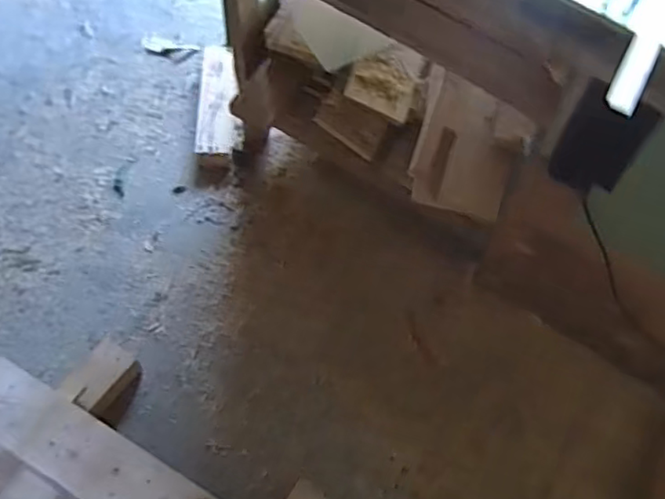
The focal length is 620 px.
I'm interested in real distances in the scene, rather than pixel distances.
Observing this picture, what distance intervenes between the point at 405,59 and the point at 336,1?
332 millimetres

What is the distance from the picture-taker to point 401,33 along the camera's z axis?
4.028 ft

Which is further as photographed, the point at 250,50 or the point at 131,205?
the point at 131,205

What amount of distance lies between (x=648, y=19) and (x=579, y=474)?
98.2 centimetres

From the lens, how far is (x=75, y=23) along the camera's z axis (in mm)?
2144

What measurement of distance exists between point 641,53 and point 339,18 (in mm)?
755

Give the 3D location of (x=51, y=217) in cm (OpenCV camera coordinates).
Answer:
(-72.6, -7.0, 173.5)

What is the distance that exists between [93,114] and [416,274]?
3.494 feet

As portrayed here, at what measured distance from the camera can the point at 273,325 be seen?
5.214 ft

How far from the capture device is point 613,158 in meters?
1.059

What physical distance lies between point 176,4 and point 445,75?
3.725 ft

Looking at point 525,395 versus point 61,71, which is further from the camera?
point 61,71

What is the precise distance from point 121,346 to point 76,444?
0.875ft

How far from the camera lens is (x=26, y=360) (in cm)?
152.6

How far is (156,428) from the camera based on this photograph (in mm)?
1429

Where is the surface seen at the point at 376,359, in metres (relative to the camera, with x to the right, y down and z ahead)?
(0.117, 0.287, 1.544)

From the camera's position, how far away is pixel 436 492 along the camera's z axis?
1358 millimetres

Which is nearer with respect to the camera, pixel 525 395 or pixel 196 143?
pixel 525 395

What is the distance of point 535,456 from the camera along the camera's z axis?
1.376 meters

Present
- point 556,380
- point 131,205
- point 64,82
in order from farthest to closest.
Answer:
1. point 64,82
2. point 131,205
3. point 556,380

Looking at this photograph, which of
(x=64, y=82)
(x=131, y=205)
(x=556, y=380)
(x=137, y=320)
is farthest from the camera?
(x=64, y=82)

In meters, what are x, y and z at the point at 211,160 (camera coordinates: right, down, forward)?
(-0.326, -0.236, 1.810)

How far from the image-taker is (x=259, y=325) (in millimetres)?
1588
